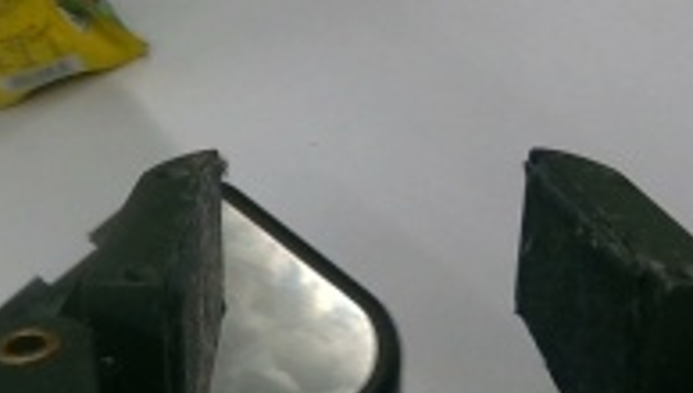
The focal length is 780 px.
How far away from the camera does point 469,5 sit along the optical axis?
0.331 meters

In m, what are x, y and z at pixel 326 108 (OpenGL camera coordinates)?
(-0.008, 0.034, -0.303)

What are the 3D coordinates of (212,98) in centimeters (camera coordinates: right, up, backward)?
(-5.4, 4.0, -31.2)

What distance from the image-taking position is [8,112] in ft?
1.044

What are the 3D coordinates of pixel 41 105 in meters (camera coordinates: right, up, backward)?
(-0.128, 0.038, -0.320)

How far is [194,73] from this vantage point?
0.323 meters

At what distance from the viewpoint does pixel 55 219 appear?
0.930 ft

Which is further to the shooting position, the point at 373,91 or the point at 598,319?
the point at 373,91

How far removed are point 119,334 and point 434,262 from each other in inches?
7.59

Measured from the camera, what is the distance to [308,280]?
15.6cm

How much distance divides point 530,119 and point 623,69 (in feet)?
0.144

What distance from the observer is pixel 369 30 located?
328 mm

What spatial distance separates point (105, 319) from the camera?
0.234 feet

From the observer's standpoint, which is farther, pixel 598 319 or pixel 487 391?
pixel 487 391

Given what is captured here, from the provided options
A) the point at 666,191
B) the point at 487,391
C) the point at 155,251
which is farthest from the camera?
the point at 666,191

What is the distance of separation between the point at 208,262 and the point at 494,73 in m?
0.232

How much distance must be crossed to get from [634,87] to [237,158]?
0.151 metres

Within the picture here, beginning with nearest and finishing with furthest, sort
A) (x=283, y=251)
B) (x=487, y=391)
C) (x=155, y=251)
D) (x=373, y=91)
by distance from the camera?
(x=155, y=251)
(x=283, y=251)
(x=487, y=391)
(x=373, y=91)

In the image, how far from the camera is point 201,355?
0.086m

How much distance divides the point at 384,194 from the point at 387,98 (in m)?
0.046

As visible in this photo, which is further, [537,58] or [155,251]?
[537,58]

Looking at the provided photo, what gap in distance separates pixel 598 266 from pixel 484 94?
8.79 inches

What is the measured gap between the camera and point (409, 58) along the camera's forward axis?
1.035 ft
